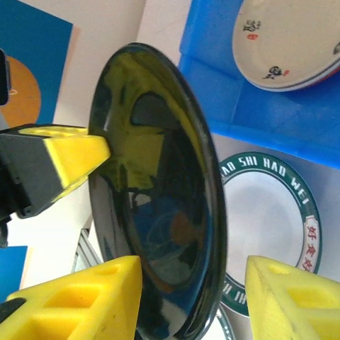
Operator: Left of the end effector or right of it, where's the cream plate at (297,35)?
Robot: From what I can see, right.
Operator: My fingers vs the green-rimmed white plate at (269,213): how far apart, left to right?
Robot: Maybe 84 millimeters to the right.
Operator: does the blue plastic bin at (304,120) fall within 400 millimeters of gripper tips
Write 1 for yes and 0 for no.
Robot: 1
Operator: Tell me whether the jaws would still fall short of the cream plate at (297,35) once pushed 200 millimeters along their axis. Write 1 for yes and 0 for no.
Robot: 1
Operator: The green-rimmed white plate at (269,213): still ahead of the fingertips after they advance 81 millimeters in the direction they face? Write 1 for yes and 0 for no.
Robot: 1
